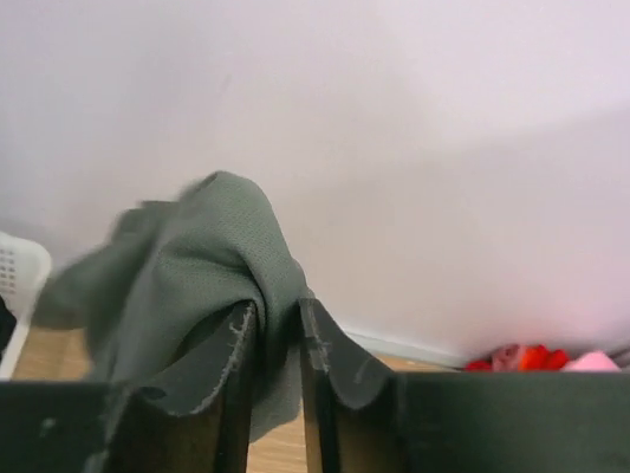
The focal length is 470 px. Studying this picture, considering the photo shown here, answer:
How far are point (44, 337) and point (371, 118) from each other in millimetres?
502

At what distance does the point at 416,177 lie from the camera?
528 millimetres

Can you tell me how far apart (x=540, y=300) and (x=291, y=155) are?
47.6 centimetres

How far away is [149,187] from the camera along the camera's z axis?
532 millimetres

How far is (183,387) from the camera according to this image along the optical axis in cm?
7.7

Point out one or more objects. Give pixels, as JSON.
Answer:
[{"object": "charcoal t-shirt", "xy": [208, 257]}]

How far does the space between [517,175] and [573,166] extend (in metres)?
0.059

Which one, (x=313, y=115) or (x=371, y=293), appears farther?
(x=371, y=293)

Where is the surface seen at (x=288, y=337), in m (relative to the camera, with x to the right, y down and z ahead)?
(-0.008, 0.029, 0.133)

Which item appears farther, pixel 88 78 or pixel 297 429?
pixel 297 429

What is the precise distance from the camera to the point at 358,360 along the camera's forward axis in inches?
3.70

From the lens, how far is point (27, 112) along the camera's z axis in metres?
0.449

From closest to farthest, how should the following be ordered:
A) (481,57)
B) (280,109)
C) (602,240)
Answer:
(481,57) → (280,109) → (602,240)

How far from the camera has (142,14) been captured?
1.243ft

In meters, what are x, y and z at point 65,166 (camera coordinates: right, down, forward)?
(-0.279, -0.079, 0.505)

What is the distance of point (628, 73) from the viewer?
0.432 metres

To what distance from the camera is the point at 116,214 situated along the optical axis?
0.568m

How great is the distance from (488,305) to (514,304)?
0.039m
